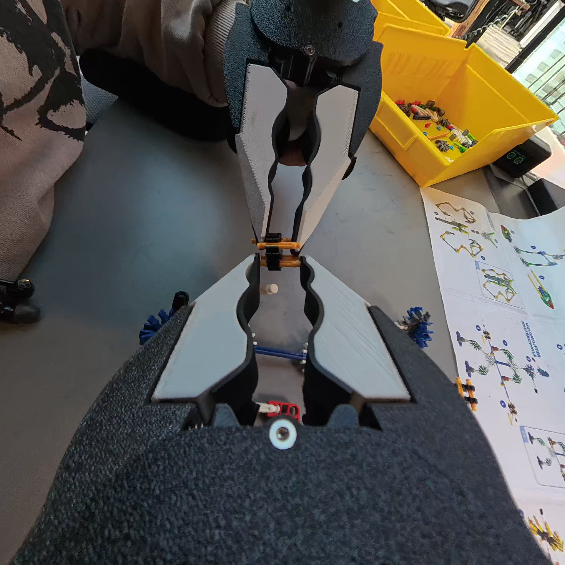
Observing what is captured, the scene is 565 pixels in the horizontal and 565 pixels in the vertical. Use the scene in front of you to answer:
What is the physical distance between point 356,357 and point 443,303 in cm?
25.7

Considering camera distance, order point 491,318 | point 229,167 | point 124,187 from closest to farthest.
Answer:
point 124,187
point 229,167
point 491,318

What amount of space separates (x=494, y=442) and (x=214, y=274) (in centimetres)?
29.2

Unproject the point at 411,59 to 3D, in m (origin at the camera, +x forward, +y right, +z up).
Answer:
(0.388, 0.211, 0.364)

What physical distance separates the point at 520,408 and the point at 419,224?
23.0 cm

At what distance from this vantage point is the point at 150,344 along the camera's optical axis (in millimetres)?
78

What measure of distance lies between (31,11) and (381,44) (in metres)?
0.214

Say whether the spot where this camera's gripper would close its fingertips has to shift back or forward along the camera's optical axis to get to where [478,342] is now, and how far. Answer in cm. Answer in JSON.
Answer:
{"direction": "forward", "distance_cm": 10.9}

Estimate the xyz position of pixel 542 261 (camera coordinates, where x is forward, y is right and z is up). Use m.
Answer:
(0.358, 0.393, 0.032)

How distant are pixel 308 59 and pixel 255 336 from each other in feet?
0.602

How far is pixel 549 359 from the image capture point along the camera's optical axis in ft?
0.928

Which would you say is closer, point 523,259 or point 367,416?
point 367,416

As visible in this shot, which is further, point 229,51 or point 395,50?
point 395,50

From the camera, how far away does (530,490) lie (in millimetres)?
206

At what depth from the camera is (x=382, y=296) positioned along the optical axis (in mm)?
249

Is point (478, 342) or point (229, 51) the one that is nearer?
point (229, 51)

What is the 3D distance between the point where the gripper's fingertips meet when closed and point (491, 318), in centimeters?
29.1

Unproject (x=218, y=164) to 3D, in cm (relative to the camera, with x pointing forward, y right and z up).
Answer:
(25.7, -7.0, 12.8)

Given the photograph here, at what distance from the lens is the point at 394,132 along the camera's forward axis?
35.0 centimetres

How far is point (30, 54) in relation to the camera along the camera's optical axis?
147 mm

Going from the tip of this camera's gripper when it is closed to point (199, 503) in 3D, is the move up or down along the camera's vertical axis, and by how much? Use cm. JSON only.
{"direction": "down", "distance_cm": 5.4}

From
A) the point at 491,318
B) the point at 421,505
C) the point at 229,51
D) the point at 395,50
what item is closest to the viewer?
the point at 421,505

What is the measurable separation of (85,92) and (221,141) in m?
0.141

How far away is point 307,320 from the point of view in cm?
21.0

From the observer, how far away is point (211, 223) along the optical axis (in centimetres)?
22.3

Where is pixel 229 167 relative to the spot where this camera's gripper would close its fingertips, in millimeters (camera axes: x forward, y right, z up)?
(108, -58, 112)

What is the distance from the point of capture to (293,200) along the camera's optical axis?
0.269 meters
